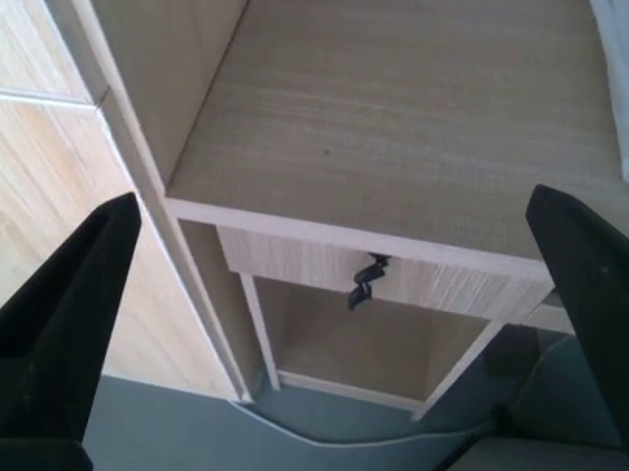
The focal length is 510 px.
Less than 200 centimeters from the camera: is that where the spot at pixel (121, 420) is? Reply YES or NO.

YES

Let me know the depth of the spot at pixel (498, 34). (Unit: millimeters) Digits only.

508

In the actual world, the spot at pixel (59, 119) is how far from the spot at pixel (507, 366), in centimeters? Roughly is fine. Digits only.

101

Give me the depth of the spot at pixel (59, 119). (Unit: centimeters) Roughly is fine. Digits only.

31

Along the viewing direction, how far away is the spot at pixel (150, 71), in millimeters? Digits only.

338

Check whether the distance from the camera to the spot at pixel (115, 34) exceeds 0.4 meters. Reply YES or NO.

NO

